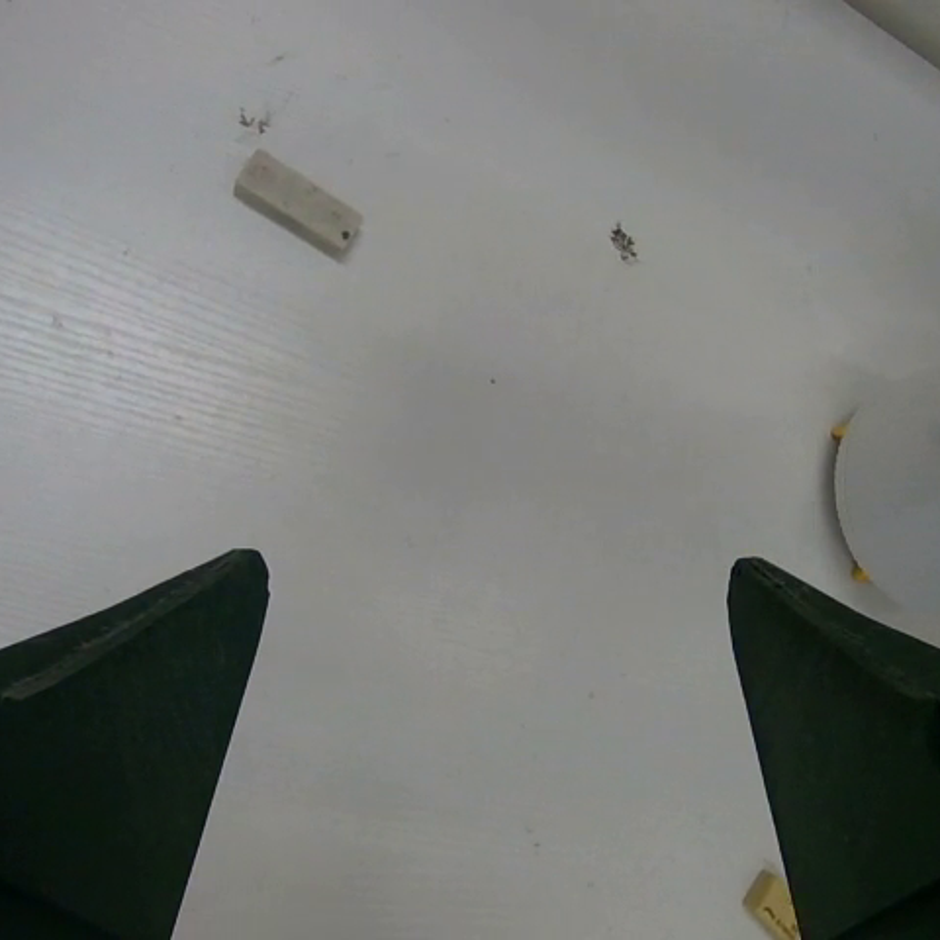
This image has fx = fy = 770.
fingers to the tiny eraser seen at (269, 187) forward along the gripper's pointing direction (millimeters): 232
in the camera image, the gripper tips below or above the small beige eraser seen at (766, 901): above
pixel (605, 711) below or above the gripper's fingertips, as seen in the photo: below
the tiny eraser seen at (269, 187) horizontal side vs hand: left
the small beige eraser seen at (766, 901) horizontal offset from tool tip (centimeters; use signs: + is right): +13
